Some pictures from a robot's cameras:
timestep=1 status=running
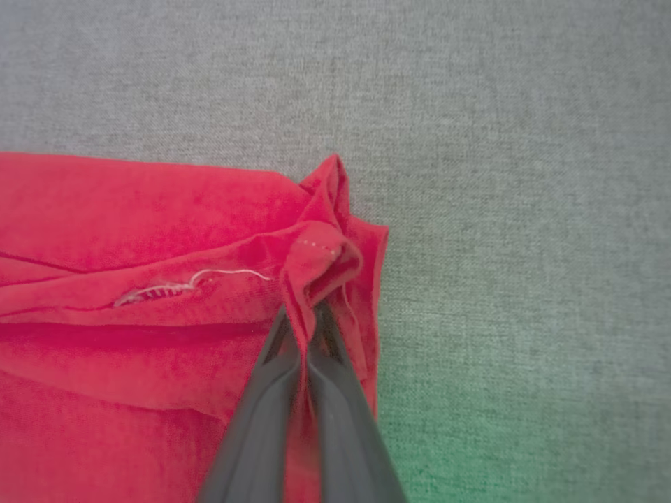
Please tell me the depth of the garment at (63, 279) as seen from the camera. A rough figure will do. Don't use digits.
ten centimetres

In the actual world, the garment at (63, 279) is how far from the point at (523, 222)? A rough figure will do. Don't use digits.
fifteen centimetres

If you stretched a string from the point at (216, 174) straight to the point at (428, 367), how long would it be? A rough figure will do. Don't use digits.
nine centimetres

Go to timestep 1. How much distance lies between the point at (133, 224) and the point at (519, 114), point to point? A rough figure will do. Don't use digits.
fourteen centimetres

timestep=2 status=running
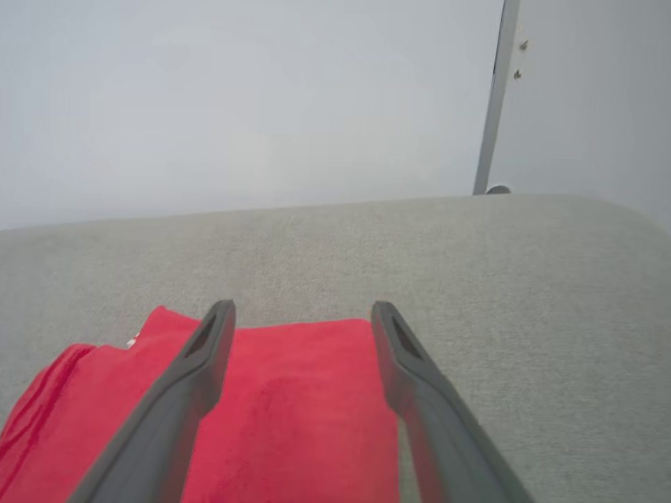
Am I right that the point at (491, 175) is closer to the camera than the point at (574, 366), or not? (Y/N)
N

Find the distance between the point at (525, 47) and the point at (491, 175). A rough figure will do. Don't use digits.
nineteen centimetres

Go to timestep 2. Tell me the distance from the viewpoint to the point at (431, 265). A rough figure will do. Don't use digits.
thirty-one centimetres

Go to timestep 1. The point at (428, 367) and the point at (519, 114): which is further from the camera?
the point at (519, 114)

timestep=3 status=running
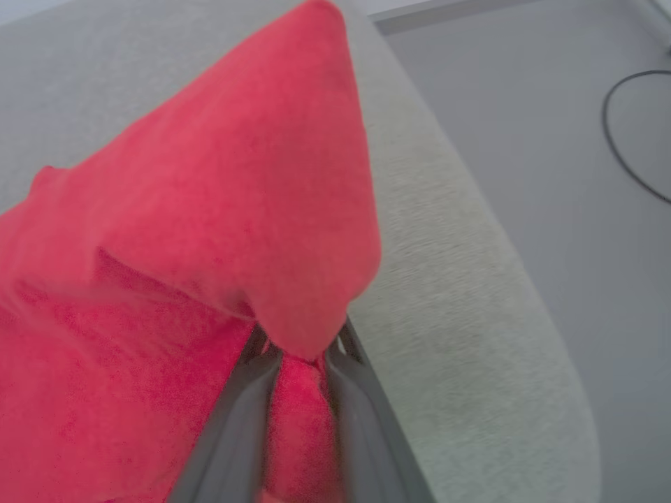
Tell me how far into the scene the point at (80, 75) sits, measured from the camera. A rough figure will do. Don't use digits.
twenty-two centimetres

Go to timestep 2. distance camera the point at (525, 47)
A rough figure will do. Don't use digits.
forty-nine centimetres

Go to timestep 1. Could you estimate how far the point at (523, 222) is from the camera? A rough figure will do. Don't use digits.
twelve centimetres

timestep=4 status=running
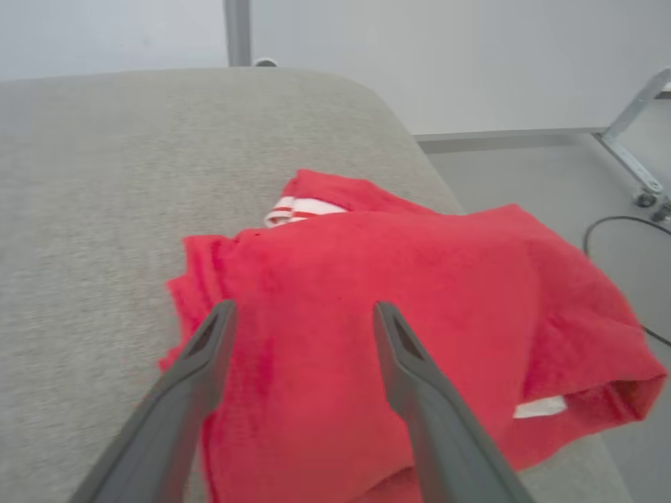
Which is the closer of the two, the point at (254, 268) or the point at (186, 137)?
the point at (254, 268)

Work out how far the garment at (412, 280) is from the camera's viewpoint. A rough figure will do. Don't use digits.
sixteen centimetres

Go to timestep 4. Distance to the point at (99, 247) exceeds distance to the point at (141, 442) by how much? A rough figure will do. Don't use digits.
twelve centimetres

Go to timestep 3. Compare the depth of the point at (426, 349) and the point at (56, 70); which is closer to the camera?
the point at (426, 349)

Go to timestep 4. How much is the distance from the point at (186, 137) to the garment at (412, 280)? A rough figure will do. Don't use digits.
twenty centimetres

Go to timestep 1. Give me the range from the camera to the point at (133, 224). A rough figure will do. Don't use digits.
eleven centimetres

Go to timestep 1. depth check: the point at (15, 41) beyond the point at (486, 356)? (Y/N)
Y

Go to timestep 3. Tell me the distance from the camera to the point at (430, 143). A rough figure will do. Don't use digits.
twenty-two centimetres

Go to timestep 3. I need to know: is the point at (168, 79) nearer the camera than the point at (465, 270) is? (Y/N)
N

